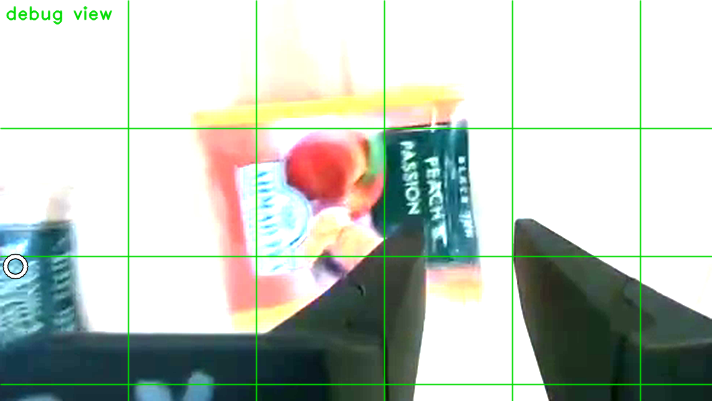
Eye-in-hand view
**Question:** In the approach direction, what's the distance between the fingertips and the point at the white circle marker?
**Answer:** 2 cm

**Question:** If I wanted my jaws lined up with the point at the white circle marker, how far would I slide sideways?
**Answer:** Left by 13 cm

